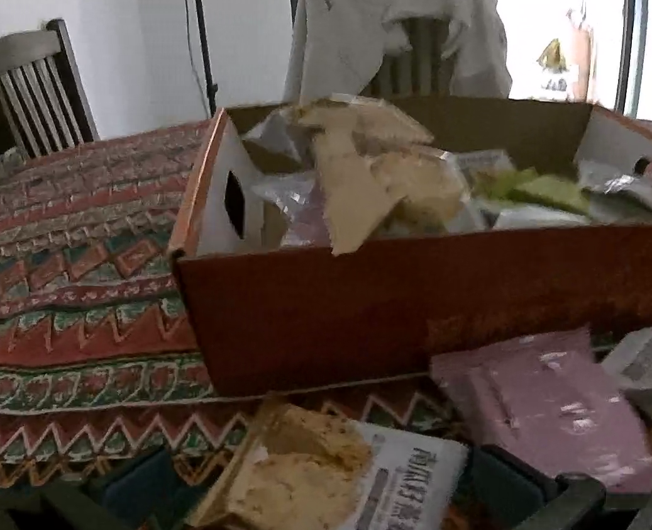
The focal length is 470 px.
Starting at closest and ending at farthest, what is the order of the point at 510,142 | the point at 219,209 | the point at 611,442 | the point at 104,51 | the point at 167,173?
the point at 611,442
the point at 219,209
the point at 510,142
the point at 167,173
the point at 104,51

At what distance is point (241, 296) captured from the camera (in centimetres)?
16.3

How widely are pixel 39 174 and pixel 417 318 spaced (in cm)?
54.3

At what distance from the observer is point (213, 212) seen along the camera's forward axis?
213mm

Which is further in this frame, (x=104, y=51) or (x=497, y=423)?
(x=104, y=51)

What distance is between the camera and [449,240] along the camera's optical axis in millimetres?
157

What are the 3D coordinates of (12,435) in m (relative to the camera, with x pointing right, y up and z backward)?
(-0.149, -0.075, -0.175)

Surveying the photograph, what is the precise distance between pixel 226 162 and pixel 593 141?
322 mm

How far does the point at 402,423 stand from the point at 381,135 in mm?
113

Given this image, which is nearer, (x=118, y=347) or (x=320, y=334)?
(x=320, y=334)

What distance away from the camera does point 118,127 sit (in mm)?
1393

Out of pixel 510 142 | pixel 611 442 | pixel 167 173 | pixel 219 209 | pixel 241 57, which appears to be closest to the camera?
pixel 611 442

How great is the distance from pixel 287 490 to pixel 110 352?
5.19 inches

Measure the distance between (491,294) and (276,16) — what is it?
184.0 cm

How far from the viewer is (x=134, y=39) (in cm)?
153.0

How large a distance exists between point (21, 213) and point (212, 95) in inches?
53.63

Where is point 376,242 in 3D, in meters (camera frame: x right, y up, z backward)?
(0.016, 0.008, -0.154)

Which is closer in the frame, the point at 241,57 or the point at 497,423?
the point at 497,423

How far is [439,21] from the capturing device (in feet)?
3.44

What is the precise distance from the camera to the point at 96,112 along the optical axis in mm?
1217

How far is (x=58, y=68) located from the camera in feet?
2.99

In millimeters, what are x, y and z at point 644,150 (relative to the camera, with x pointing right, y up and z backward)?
(256, 103, -312)

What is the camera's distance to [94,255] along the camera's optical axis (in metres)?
0.31
